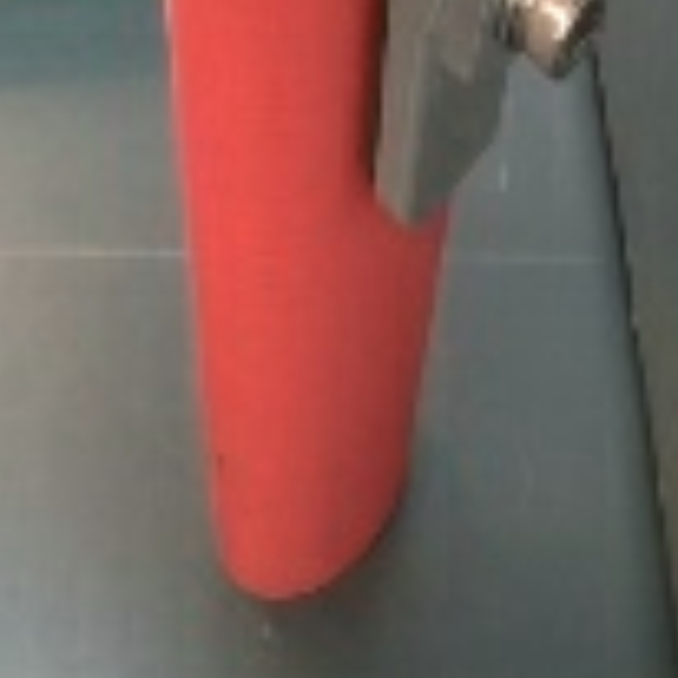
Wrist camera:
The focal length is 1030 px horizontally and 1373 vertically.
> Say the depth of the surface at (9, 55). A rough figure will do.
29 centimeters, roughly.
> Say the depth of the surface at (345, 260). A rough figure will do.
16 centimeters, roughly.
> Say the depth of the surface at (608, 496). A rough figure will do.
25 centimeters, roughly.
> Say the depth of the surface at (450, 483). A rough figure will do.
25 centimeters, roughly.
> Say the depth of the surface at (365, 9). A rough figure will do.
13 centimeters, roughly.
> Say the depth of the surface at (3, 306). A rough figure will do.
26 centimeters, roughly.
